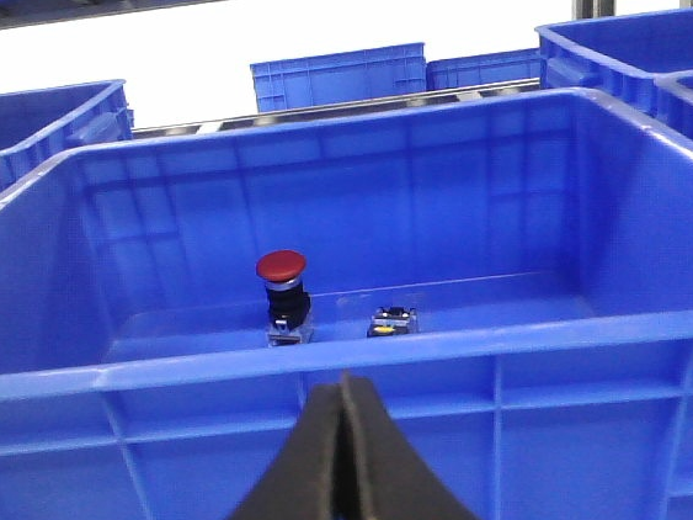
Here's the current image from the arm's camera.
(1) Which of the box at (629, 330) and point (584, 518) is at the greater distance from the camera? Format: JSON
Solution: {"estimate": "point (584, 518)"}
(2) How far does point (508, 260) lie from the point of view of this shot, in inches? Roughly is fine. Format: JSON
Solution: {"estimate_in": 21}
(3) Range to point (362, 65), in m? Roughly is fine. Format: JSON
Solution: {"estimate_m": 1.36}
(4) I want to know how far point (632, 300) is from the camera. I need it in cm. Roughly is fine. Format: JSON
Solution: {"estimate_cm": 41}
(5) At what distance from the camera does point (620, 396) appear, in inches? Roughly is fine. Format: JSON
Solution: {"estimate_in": 8}
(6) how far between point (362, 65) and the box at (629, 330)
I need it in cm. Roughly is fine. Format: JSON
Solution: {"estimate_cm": 125}
